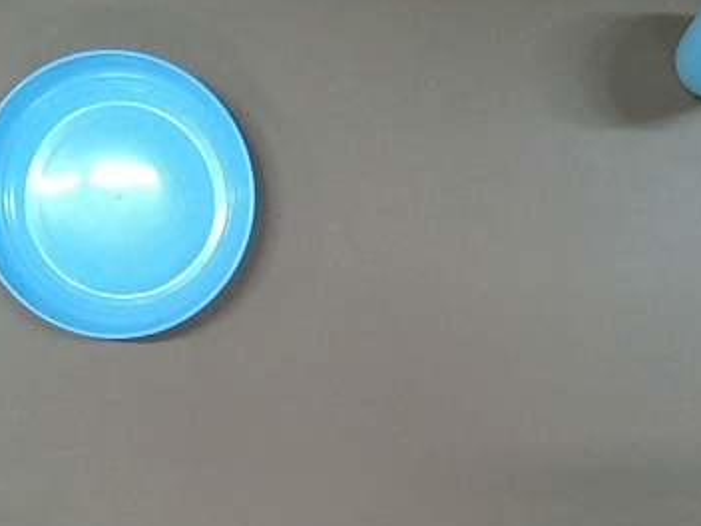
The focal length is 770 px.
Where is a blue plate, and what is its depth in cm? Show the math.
Location: (112, 168)
Opposite edges: (113, 52), (113, 337)
Apparent size = 337 - 52 = 285 px
Actual size ~ 19.8 cm
Depth = focal length * actual size / apparent size = 770 * 19.8 / 285 = 53.5 cm
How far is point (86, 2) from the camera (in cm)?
54.7
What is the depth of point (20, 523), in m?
0.588
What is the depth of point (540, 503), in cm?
58.2
